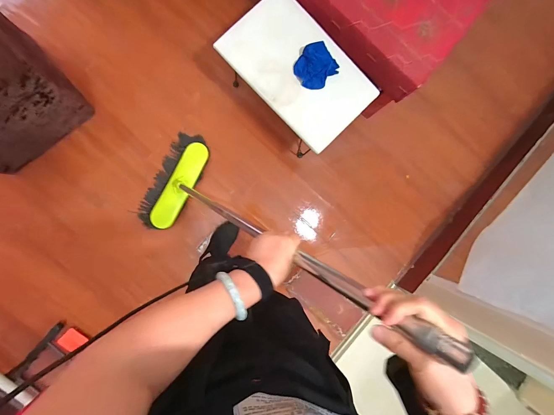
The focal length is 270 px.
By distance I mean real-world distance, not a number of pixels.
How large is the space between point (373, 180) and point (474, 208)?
42.4 centimetres

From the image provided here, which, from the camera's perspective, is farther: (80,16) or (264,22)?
(80,16)

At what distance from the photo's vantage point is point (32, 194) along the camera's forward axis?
1.287 m

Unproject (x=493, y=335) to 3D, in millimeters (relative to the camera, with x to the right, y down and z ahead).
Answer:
(622, 368, 784)

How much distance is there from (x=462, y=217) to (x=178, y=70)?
1467 millimetres

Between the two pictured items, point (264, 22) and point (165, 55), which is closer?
point (264, 22)

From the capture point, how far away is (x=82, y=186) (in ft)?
4.092

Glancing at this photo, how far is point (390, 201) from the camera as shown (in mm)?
1322

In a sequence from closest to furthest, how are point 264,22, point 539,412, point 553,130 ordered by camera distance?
point 264,22
point 553,130
point 539,412

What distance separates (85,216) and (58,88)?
548mm

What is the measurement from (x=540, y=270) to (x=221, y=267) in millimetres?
878

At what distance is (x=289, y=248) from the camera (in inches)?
16.88

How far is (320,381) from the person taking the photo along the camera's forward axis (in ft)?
1.175

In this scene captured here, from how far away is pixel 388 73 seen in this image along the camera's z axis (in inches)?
35.35

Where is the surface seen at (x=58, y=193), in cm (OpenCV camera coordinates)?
(-101.2, -6.3, 126.8)

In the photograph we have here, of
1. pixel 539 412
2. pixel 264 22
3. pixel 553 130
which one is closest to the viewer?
pixel 264 22

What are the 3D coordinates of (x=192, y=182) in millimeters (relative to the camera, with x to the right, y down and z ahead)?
(-335, -98, 1086)

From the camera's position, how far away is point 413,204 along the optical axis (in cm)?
131.4

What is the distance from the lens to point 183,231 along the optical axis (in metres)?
1.243

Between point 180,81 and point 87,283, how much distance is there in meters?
1.018

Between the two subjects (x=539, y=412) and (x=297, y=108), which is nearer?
(x=297, y=108)

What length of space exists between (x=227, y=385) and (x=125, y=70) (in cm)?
141.6

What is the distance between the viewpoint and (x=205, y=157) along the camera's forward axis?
110.1 cm
